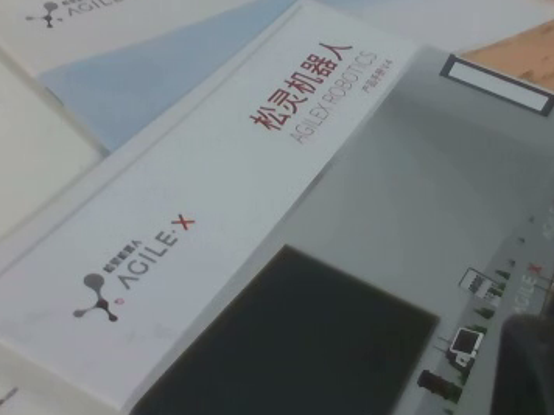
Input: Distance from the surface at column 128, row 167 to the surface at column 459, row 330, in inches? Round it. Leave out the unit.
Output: 5
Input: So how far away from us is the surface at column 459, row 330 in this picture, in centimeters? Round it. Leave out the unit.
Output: 29
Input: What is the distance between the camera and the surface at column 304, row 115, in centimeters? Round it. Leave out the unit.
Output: 36
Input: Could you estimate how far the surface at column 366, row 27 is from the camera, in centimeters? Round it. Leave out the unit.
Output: 42
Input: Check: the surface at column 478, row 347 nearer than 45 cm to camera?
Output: yes
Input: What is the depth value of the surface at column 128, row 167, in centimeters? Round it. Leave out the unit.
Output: 33
